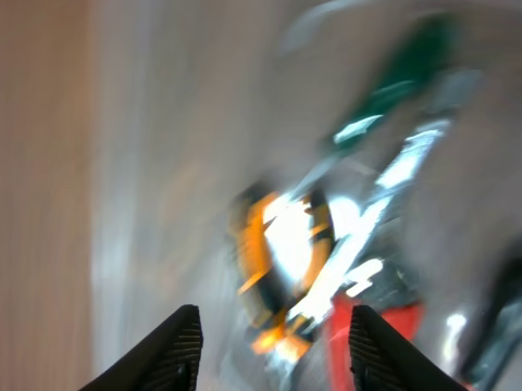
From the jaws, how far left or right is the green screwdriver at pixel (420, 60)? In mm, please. right 63 mm
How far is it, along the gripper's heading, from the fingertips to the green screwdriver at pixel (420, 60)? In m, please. 0.097 m
